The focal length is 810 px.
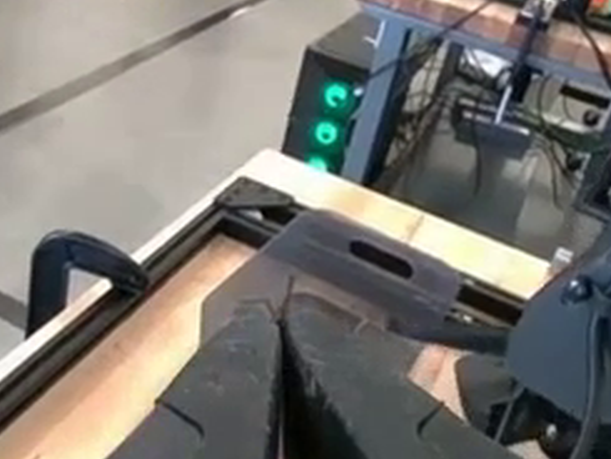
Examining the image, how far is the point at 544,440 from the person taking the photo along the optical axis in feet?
1.466

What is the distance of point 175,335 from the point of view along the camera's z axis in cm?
63.3

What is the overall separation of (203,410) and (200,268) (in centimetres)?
64.2

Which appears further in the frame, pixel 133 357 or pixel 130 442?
pixel 133 357

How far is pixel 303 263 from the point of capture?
68.9 cm

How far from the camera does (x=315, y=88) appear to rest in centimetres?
223.6

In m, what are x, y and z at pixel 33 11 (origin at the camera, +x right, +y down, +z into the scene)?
(-1.178, -0.945, 3.360)

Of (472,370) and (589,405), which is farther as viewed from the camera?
(472,370)

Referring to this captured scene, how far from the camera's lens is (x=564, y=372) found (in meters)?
0.375

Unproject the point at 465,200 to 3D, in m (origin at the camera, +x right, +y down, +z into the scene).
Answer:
(0.488, -0.091, 2.595)

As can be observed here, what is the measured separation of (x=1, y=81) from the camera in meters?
2.783

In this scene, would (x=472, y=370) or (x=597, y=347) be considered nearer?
(x=597, y=347)

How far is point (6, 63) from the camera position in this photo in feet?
9.519

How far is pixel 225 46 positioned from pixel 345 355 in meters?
3.505

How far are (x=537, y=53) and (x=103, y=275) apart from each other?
120.9 centimetres

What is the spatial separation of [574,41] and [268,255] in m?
1.135

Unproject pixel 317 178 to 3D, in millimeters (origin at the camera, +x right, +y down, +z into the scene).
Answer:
(11, -56, 883)

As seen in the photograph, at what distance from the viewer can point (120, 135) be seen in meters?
2.638

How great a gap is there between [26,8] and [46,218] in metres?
1.604

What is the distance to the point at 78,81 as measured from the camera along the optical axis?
2.909 meters

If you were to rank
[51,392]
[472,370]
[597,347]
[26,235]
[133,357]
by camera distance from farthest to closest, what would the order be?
[26,235], [133,357], [51,392], [472,370], [597,347]

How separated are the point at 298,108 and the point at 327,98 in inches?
4.45

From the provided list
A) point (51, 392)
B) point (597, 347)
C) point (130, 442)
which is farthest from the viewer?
point (51, 392)
